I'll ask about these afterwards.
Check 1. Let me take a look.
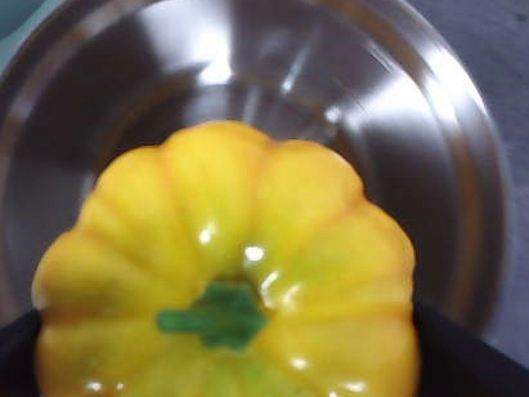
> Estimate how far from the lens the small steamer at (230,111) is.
About 0.202 m.
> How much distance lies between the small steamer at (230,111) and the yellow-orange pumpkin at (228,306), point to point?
About 0.114 m.
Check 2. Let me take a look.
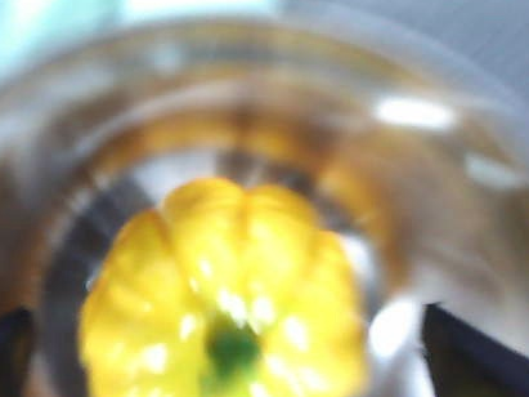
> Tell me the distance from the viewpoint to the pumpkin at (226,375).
About 0.143 m.
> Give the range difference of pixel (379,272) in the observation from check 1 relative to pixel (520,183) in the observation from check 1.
About -0.216 m.
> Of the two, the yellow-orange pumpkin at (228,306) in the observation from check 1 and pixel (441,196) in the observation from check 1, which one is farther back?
Pixel (441,196) in the observation from check 1.
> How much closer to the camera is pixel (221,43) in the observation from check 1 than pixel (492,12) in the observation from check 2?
0.062 m.
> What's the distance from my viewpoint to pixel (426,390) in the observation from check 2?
About 0.235 m.
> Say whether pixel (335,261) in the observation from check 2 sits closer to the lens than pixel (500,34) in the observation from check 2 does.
Yes.
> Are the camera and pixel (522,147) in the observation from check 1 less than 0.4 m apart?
Yes.
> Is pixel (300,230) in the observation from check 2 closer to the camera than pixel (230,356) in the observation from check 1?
No.
